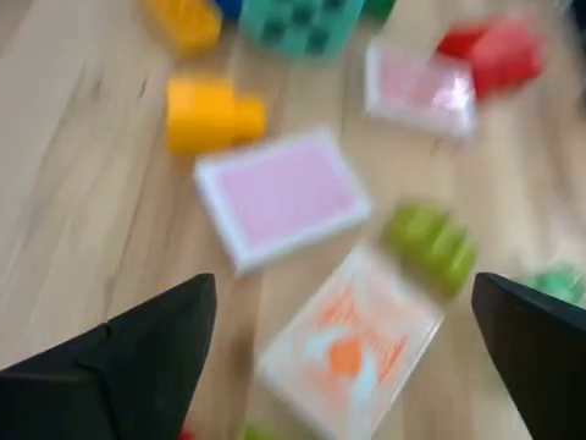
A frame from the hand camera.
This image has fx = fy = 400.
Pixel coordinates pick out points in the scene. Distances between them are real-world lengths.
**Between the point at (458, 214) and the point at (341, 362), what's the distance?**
A straight line from the point at (458, 214) to the point at (341, 362) would be 14.9cm long.

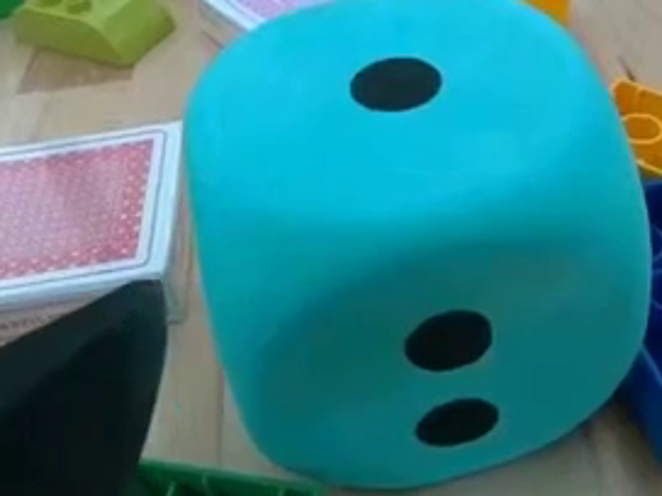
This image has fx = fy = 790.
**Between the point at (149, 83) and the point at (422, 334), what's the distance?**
A straight line from the point at (149, 83) to the point at (422, 334) would be 20.2cm long.

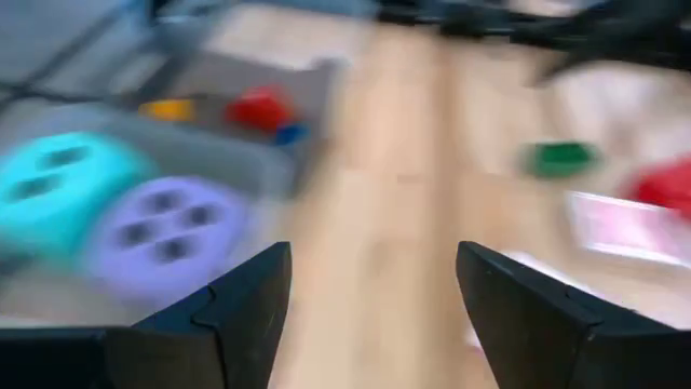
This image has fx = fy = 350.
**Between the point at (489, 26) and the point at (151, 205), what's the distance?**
A straight line from the point at (489, 26) to the point at (151, 205) would be 53.1cm long.

